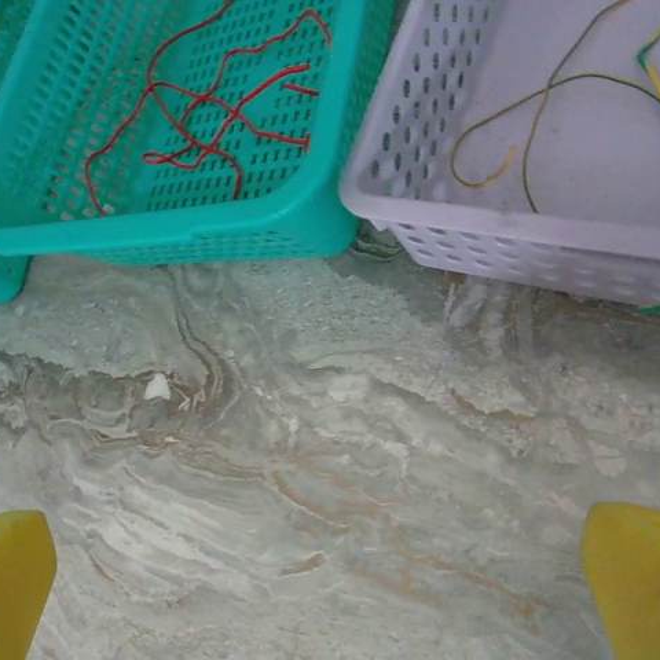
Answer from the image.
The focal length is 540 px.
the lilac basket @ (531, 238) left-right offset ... Right by 75 millimetres
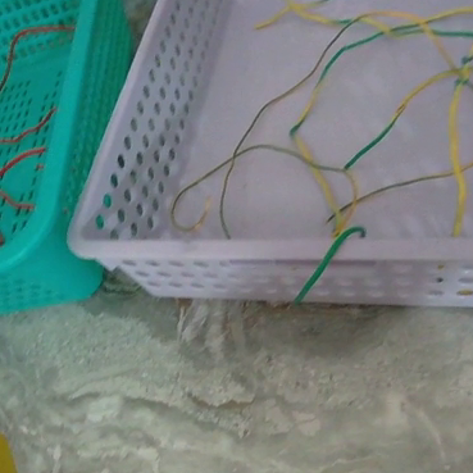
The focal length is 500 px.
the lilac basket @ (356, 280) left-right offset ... Right by 50 millimetres
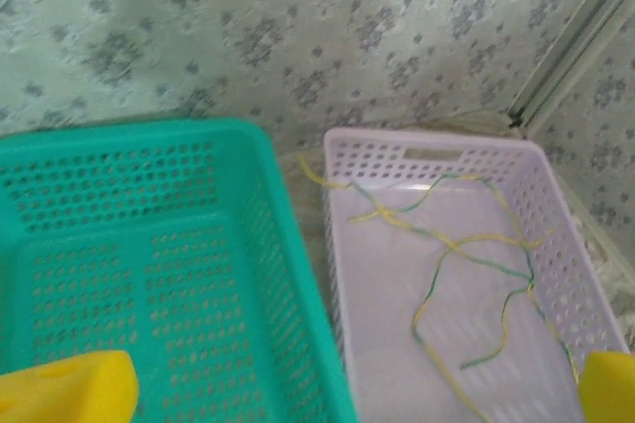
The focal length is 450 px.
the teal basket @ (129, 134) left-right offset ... Left by 189 millimetres
